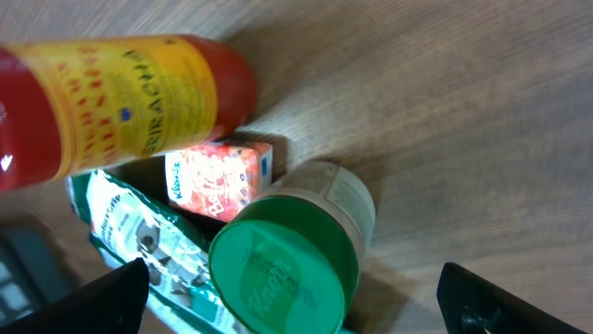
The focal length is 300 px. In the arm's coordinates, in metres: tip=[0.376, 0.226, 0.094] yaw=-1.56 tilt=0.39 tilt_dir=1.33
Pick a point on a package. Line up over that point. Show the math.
Package: pixel (217, 173)
Spot straight below the gripper: (323, 227)
Gap right in the image ≈ -0.086 m
Gap up in the image ≈ -0.005 m, after correcting for the viewing angle (in raw pixels, the point is above the landing spot)
Image right, in the arm's axes = (cos(yaw), sin(yaw)) = (cos(-1.56), sin(-1.56)) = (0.011, -1.000)
Image up, in the arm's axes = (-sin(yaw), cos(yaw)) = (1.000, 0.011)
Move = gap right · image right + gap up · image up = -0.086 · (0.011, -1.000) + (-0.005) · (1.000, 0.011) = (-0.006, 0.086) m
Goal = tip + move = (0.376, 0.226) + (-0.006, 0.086) = (0.370, 0.312) m
Length of the move = √((-0.006)² + 0.086²) = 0.086 m
Lined up to begin with (within 0.02 m)? 0.086 ≥ 0.02, so no
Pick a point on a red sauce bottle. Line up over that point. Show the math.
Red sauce bottle: pixel (109, 101)
Spot straight below the gripper: (323, 227)
Gap right in the image ≈ -0.071 m
Gap up in the image ≈ 0.051 m
Image right, in the arm's axes = (cos(yaw), sin(yaw)) = (cos(-1.56), sin(-1.56)) = (0.011, -1.000)
Image up, in the arm's axes = (-sin(yaw), cos(yaw)) = (1.000, 0.011)
Move = gap right · image right + gap up · image up = -0.071 · (0.011, -1.000) + 0.051 · (1.000, 0.011) = (0.050, 0.072) m
Goal = tip + move = (0.376, 0.226) + (0.050, 0.072) = (0.426, 0.298) m
Length of the move = √(0.050² + 0.072²) = 0.088 m
Lined up to begin with (within 0.02 m)? 0.088 ≥ 0.02, so no
